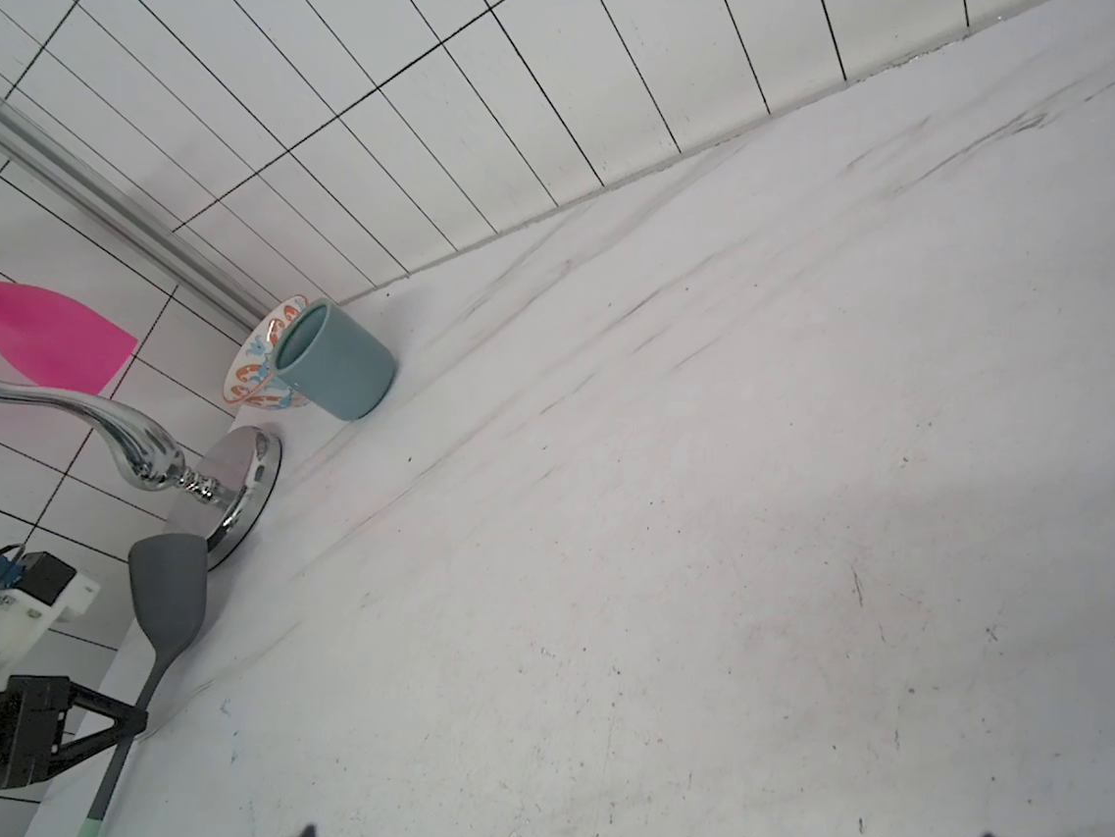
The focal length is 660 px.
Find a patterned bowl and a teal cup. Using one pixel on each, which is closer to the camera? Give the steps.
Patterned bowl: pixel (249, 386), depth ~ 65.7 cm
Teal cup: pixel (333, 361), depth ~ 53.9 cm
Depths: 53.9 < 65.7
Closer to the camera: teal cup
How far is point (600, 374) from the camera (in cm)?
43.3
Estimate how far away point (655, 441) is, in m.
0.381
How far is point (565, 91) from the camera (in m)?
0.513
